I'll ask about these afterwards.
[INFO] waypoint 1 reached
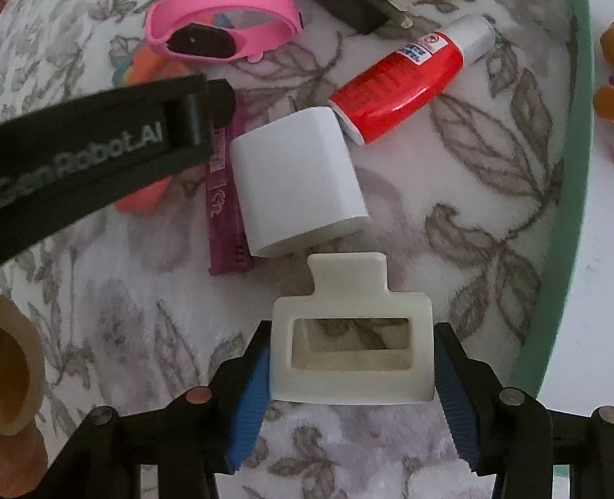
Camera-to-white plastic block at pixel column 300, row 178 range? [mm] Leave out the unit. 111
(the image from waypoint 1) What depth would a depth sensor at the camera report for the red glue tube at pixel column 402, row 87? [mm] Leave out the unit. 109
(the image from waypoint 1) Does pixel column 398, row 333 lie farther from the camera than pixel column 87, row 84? no
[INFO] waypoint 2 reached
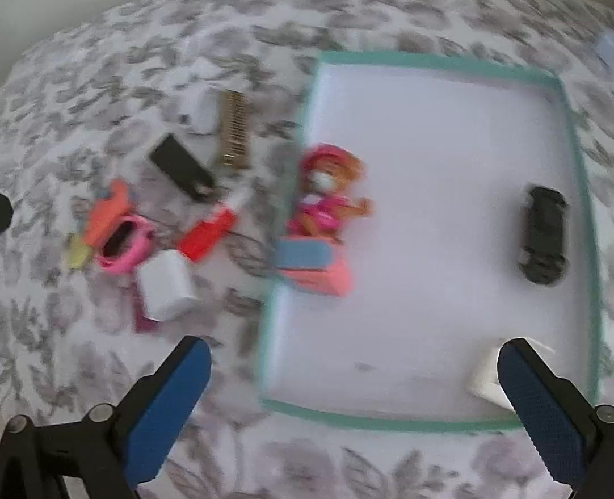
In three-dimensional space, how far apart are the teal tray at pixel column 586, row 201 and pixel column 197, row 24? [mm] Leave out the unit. 495
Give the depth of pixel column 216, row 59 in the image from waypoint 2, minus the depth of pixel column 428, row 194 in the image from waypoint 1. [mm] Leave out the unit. 227
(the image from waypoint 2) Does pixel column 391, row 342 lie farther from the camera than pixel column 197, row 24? no
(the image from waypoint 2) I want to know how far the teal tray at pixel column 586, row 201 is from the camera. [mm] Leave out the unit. 204
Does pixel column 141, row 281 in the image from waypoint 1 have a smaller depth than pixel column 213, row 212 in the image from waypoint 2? yes
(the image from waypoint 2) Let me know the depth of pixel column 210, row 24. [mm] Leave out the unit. 380
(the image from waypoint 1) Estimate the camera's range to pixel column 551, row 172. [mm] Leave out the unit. 109
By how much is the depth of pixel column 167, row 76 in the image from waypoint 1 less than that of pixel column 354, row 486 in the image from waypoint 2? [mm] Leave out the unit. 57
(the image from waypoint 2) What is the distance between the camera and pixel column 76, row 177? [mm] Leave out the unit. 343
